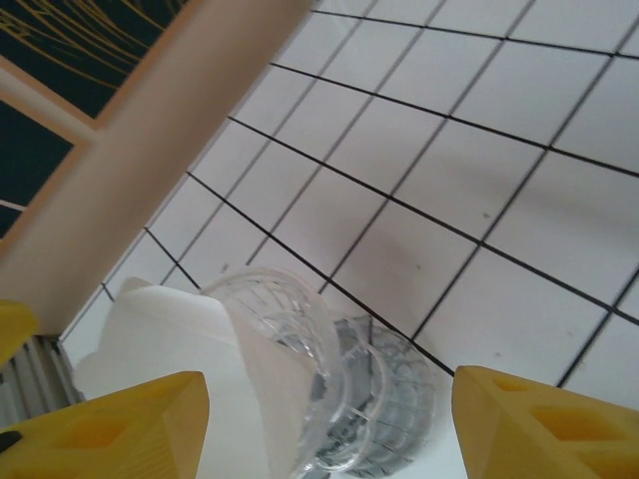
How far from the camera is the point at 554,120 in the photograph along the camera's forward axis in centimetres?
33.7

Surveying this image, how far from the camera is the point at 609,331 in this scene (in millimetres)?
262

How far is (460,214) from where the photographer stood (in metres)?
0.344

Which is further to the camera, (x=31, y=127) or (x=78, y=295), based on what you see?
(x=78, y=295)

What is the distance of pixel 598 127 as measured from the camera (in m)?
0.317

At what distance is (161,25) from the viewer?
0.528 m

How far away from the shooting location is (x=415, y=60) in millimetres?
441

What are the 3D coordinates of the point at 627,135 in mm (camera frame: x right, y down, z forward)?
(240, -85, 304)

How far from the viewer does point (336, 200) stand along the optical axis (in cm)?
41.7

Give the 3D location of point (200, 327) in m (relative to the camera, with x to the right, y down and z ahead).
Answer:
(-0.042, 0.029, 0.138)

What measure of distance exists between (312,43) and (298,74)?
0.054 metres

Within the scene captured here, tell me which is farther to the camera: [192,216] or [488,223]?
[192,216]

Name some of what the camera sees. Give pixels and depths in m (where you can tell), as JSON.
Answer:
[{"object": "dripper", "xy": [379, 400]}, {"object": "filter", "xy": [171, 340], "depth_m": 0.138}]

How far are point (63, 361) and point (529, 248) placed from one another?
0.588 meters

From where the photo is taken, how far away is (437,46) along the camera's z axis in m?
0.434

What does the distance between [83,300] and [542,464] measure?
653 millimetres

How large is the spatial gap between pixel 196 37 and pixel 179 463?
61.0 centimetres

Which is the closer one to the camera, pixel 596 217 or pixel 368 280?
pixel 596 217
